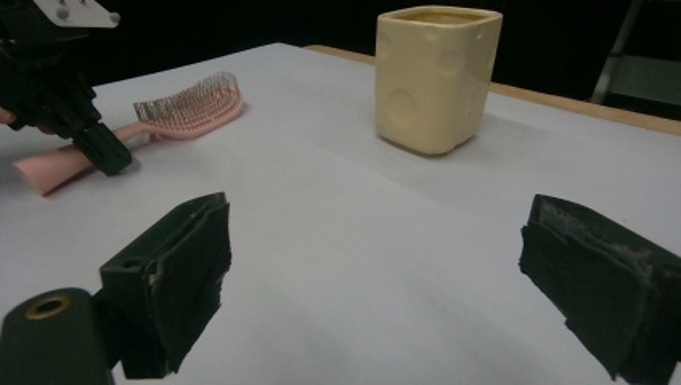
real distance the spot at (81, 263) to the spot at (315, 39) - 148.5 centimeters
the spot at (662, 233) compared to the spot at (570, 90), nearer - the spot at (662, 233)
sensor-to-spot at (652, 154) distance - 30.0 centimeters
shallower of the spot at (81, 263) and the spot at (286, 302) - the spot at (286, 302)
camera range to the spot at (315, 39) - 152.2 centimeters
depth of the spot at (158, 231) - 7.1 centimeters
